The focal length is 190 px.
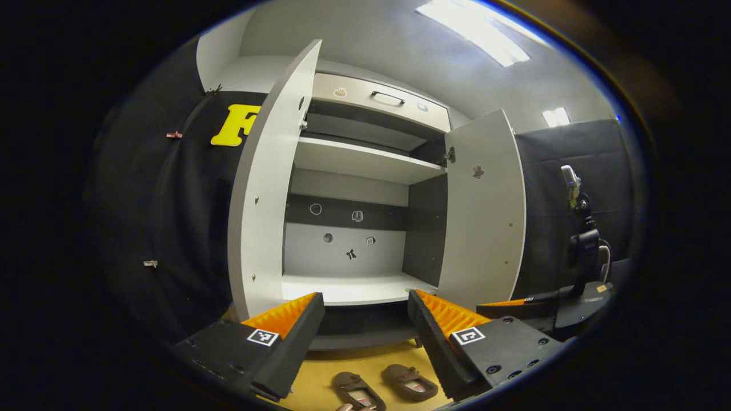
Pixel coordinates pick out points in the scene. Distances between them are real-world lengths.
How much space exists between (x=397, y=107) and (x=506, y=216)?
49.8cm

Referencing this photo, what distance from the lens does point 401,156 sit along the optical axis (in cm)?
51.5

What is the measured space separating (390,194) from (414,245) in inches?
10.27

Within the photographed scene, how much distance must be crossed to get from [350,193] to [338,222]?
5.38 inches

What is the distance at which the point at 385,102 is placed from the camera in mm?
505

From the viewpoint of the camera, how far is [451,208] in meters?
0.52

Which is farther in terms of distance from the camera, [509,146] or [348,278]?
[348,278]

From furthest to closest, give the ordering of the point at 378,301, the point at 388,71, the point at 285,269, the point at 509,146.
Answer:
the point at 388,71, the point at 285,269, the point at 378,301, the point at 509,146

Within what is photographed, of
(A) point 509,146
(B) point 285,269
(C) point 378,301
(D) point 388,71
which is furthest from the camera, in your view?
(D) point 388,71

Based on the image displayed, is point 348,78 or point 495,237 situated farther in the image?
point 348,78

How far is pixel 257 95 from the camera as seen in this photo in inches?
30.90

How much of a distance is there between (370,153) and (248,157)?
0.39 metres

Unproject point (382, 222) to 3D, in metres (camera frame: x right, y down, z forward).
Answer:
(0.072, 0.061, 0.739)

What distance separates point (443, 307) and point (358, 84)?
2.257ft

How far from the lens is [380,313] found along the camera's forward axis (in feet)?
2.23

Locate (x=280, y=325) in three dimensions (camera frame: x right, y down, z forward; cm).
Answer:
(-5.3, 8.3, 8.4)

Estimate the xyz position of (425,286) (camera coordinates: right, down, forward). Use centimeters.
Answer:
(20.5, 30.2, 54.9)

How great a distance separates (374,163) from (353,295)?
46.0cm

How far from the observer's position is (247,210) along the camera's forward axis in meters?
0.15

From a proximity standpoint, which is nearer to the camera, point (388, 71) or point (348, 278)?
point (348, 278)

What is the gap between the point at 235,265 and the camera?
0.13m

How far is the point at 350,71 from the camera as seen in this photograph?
49.49 inches

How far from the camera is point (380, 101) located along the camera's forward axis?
50.0 cm
